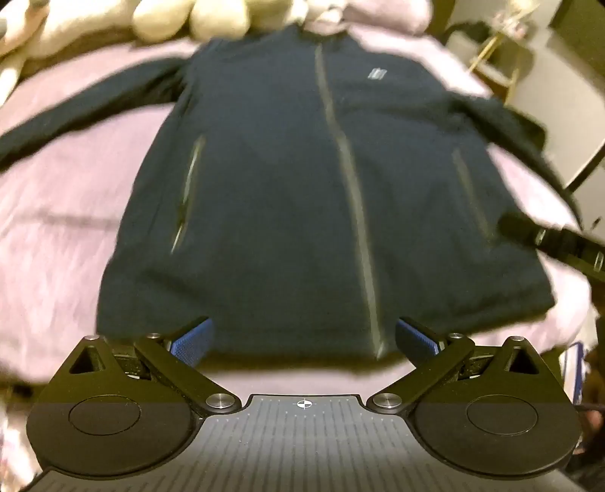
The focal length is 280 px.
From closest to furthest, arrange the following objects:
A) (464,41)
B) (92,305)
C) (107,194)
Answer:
1. (92,305)
2. (107,194)
3. (464,41)

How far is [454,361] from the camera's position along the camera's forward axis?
0.077m

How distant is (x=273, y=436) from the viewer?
0.165ft

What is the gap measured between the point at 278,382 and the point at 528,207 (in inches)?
20.47

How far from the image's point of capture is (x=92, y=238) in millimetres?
259

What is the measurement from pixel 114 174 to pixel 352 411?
400 mm

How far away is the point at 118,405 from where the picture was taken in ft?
0.162

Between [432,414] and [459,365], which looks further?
[459,365]

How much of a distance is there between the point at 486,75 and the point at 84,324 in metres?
2.646

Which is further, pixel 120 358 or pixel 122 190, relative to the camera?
pixel 122 190

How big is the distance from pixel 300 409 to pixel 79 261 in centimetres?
31.4

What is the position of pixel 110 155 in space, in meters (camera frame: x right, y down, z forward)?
(-0.291, -0.143, 0.330)

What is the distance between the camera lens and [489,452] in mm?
36

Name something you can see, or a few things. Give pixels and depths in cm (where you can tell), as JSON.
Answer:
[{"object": "dark navy zip jacket", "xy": [287, 197]}, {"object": "pink bedspread", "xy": [64, 235], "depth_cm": 25.2}]

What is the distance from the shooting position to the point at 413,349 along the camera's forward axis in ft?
0.357

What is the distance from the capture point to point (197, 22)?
485 millimetres

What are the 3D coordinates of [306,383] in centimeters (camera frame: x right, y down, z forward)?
(0.2, 11.1, 21.7)

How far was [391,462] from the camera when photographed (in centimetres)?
4.1
